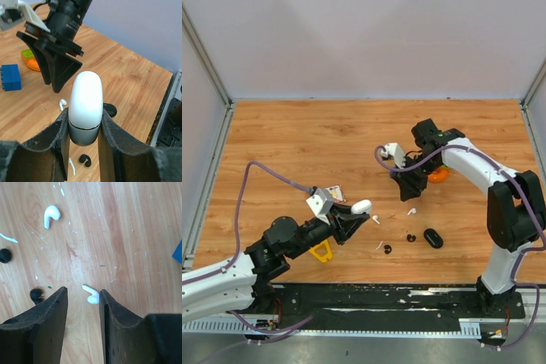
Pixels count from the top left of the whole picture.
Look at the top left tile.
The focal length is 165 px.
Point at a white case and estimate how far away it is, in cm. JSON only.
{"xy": [85, 102], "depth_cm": 10.6}
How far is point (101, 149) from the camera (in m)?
0.113
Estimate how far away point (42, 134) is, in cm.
8.9
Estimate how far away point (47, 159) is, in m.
0.051
